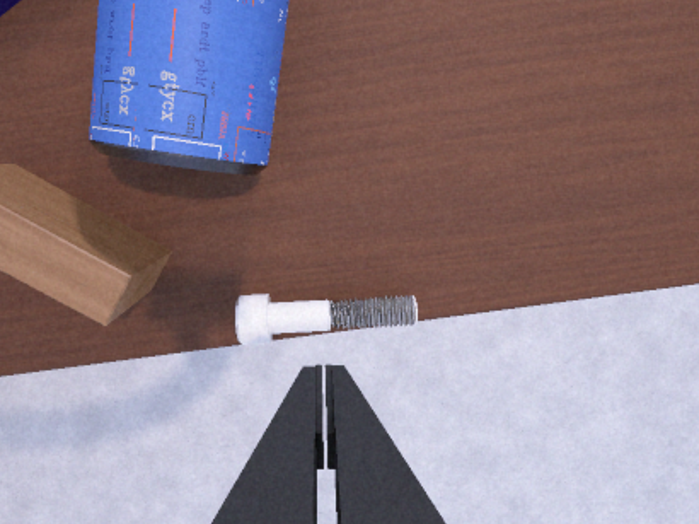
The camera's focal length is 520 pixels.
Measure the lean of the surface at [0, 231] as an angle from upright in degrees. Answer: about 90°
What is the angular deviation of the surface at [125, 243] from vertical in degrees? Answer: about 0°
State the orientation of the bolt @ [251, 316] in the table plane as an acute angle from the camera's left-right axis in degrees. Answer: about 2°
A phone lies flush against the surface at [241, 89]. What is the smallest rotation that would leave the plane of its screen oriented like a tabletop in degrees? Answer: about 45°
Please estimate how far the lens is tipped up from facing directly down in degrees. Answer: about 12°
